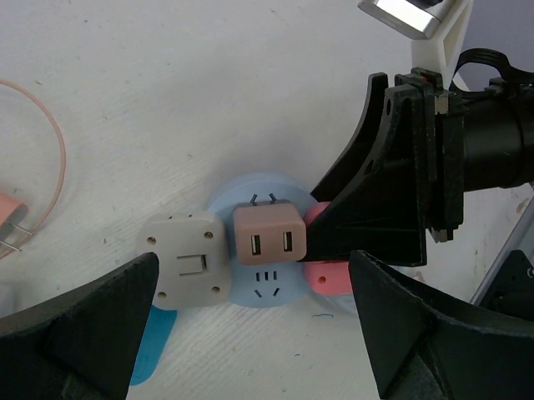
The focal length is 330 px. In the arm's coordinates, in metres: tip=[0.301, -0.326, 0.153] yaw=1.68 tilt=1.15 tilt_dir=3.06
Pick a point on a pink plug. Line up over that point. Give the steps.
Pink plug: at (327, 277)
Where the gripper would land: (217, 266)
Gap right in the image: about 0.075 m
Gap up in the image: about -0.005 m
Image right, in the arm's axes = (cos(yaw), sin(yaw)) = (cos(1.68), sin(1.68)) = (-0.109, 0.994)
Image up, in the arm's axes = (-sin(yaw), cos(yaw)) = (-0.994, -0.109)
Move = gap right * image right + gap up * image up = 0.075 * (-0.109, 0.994) + (-0.005) * (-0.994, -0.109) = (-0.003, 0.075) m
New position = tip + move = (0.301, -0.326) + (-0.003, 0.075) = (0.298, -0.251) m
Length of the move = sqrt((-0.003)^2 + 0.075^2) = 0.075 m
Lined up already (within 0.02 m)? 0.075 >= 0.02, so no
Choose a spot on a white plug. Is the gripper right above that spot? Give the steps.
White plug: at (188, 242)
Where the gripper would land: (217, 266)
Gap right in the image: about -0.020 m
Gap up in the image: about 0.014 m
Image right, in the arm's axes = (cos(yaw), sin(yaw)) = (cos(1.68), sin(1.68)) = (-0.109, 0.994)
Image up, in the arm's axes = (-sin(yaw), cos(yaw)) = (-0.994, -0.109)
Move = gap right * image right + gap up * image up = -0.020 * (-0.109, 0.994) + 0.014 * (-0.994, -0.109) = (-0.012, -0.021) m
New position = tip + move = (0.301, -0.326) + (-0.012, -0.021) = (0.289, -0.347) m
Length of the move = sqrt((-0.012)^2 + (-0.021)^2) = 0.024 m
Lined up (within 0.02 m)? 0.024 >= 0.02, so no
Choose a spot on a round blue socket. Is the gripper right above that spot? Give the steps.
Round blue socket: at (268, 285)
Where the gripper would land: (217, 266)
Gap right in the image: about 0.042 m
Gap up in the image: about -0.011 m
Image right, in the arm's axes = (cos(yaw), sin(yaw)) = (cos(1.68), sin(1.68)) = (-0.109, 0.994)
Image up, in the arm's axes = (-sin(yaw), cos(yaw)) = (-0.994, -0.109)
Move = gap right * image right + gap up * image up = 0.042 * (-0.109, 0.994) + (-0.011) * (-0.994, -0.109) = (0.006, 0.043) m
New position = tip + move = (0.301, -0.326) + (0.006, 0.043) = (0.307, -0.283) m
Length of the move = sqrt(0.006^2 + 0.043^2) = 0.043 m
Lined up (within 0.02 m)? 0.043 >= 0.02, so no
